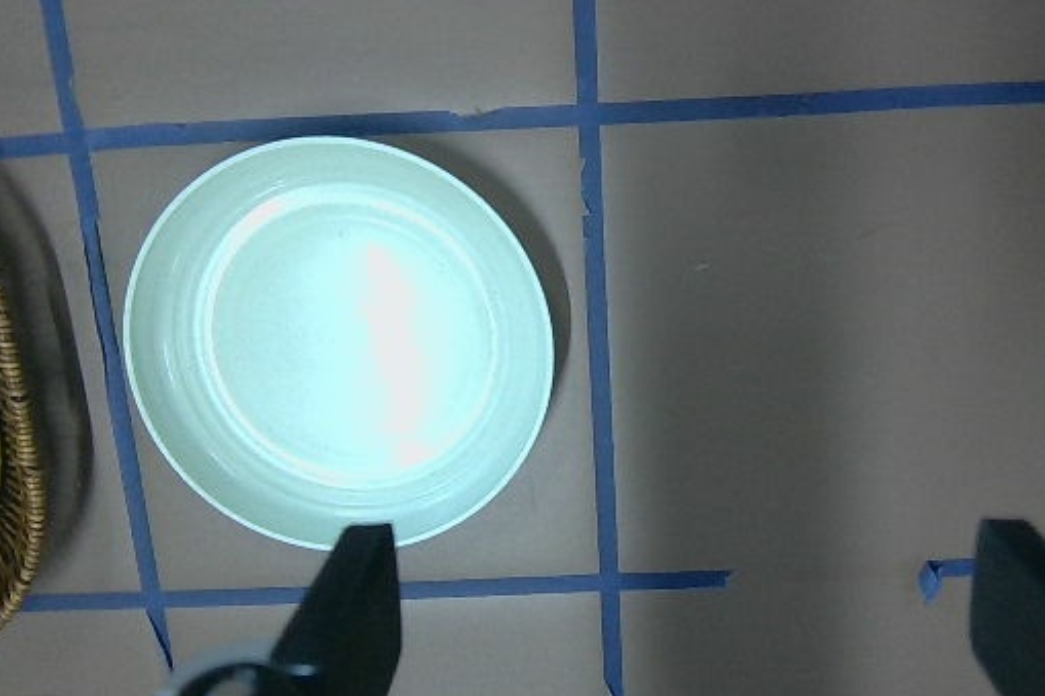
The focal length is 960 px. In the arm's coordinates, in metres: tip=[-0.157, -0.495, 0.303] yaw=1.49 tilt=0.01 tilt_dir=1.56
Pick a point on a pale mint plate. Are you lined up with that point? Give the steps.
Pale mint plate: at (339, 327)
Going straight down, the gripper lands at: (645, 269)
Gap right in the picture ≈ -0.146 m
Gap up in the picture ≈ -0.024 m
Picture right, in the arm's axes = (cos(yaw), sin(yaw)) = (cos(1.49), sin(1.49)) = (0.081, 0.997)
Picture up, in the arm's axes = (-sin(yaw), cos(yaw)) = (-0.997, 0.081)
Move = gap right · picture right + gap up · picture up = -0.146 · (0.081, 0.997) + (-0.024) · (-0.997, 0.081) = (0.012, -0.148) m
Target = tip + move = (-0.157, -0.495) + (0.012, -0.148) = (-0.145, -0.643) m
Distance to move = √(0.012² + (-0.148)²) = 0.148 m
Lined up (within 0.02 m)? 0.148 ≥ 0.02, so no
